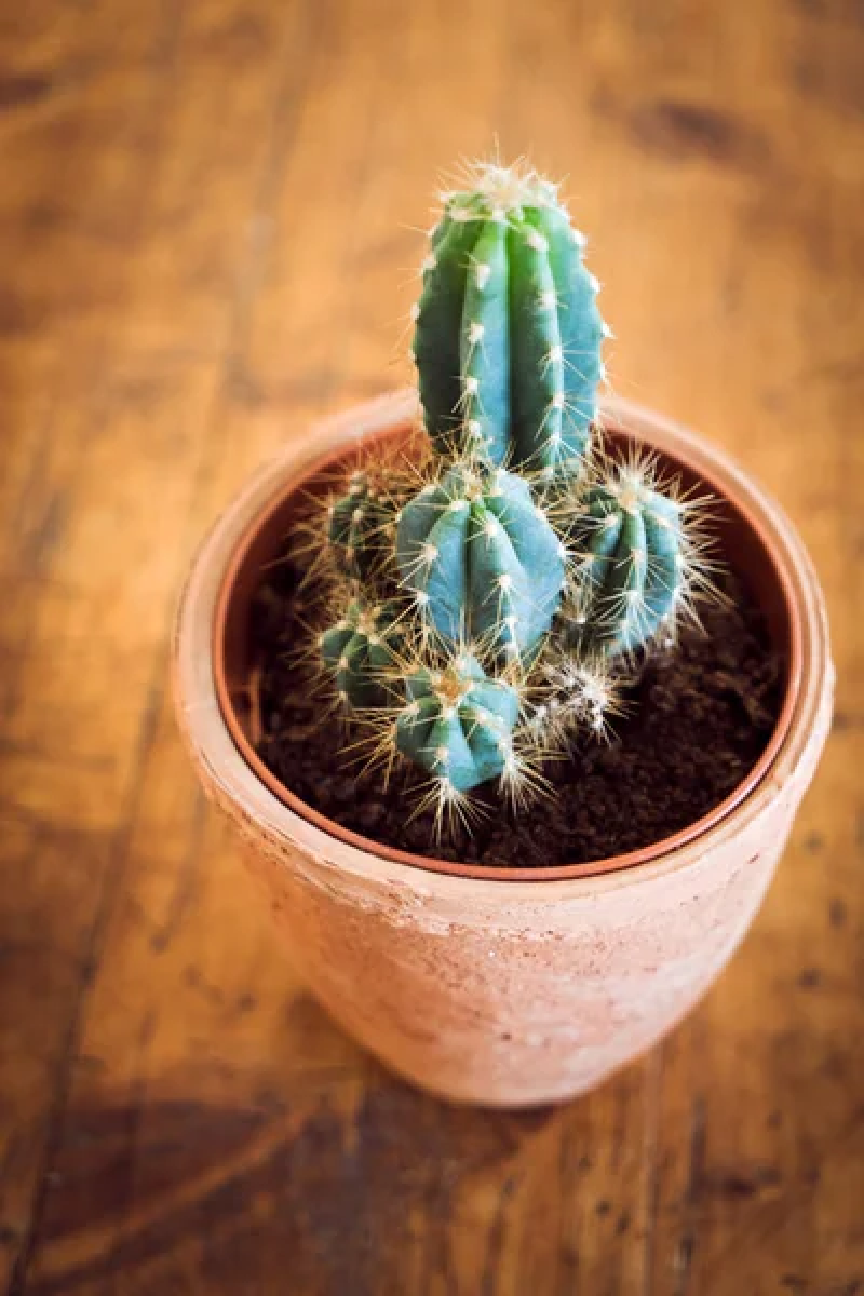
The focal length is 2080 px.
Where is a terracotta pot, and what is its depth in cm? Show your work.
Position in the image: (474, 925)
Edges: (182, 627), (713, 970)
Apparent size = √((713 - 182)² + (970 - 627)²) = 632 px
Real size ≈ 10.7 cm
Depth = focal length · real size / apparent size = 2080 · 10.7 / 632 = 35.2 cm
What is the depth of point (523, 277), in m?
0.32
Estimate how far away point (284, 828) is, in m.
0.34
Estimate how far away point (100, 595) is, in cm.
49.2
